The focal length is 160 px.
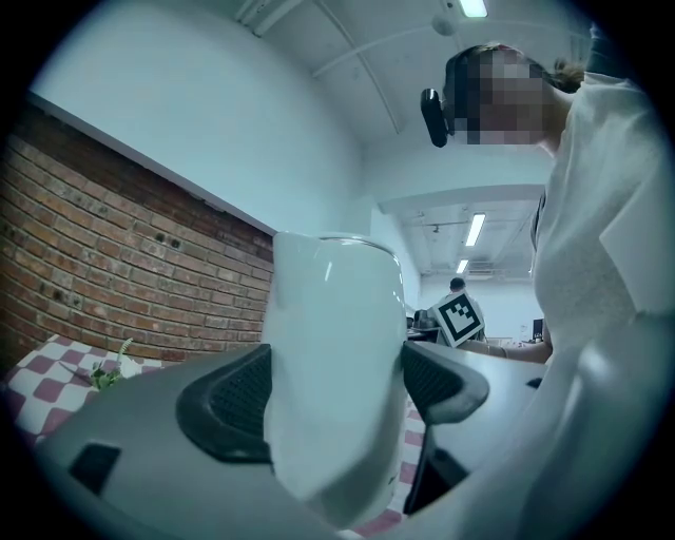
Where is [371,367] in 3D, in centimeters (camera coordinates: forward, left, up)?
(6.8, -1.6, -4.7)

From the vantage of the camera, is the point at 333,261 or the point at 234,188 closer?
the point at 333,261

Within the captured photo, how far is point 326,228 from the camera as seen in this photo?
3.678 ft

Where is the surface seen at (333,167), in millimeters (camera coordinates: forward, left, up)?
(1209, 33, 866)

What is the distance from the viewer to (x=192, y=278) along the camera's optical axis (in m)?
0.552

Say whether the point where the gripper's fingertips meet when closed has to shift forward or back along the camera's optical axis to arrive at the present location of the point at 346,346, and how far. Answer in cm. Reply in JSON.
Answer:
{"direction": "back", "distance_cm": 4.3}

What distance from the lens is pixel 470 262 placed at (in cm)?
416.1

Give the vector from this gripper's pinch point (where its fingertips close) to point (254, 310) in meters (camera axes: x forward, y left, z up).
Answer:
(0.690, 0.461, -0.171)

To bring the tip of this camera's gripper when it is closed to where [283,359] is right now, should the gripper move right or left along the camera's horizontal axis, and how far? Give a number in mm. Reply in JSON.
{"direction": "left", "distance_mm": 35}

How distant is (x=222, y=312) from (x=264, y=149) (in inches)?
33.92

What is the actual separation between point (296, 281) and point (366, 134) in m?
2.282

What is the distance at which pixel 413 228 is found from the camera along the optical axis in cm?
332.2

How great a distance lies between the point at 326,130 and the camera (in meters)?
1.121

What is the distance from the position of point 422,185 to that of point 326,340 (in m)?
1.617

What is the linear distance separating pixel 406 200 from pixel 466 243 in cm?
270.3

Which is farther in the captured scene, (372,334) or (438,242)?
(438,242)

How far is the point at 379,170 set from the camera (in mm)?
1546

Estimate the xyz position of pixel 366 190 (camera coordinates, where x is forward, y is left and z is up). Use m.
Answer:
(1.555, -0.301, 0.832)

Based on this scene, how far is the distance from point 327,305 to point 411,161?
186.0 centimetres

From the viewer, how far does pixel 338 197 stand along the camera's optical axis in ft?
4.115

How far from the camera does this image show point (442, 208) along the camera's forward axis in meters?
2.511

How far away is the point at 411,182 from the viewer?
1.307 metres

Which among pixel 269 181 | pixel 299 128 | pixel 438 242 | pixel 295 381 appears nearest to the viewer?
pixel 295 381

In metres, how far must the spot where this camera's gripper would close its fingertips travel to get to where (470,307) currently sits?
0.203

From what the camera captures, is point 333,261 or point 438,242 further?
point 438,242

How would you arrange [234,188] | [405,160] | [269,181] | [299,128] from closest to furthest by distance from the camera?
1. [234,188]
2. [269,181]
3. [299,128]
4. [405,160]

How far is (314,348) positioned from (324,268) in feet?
0.121
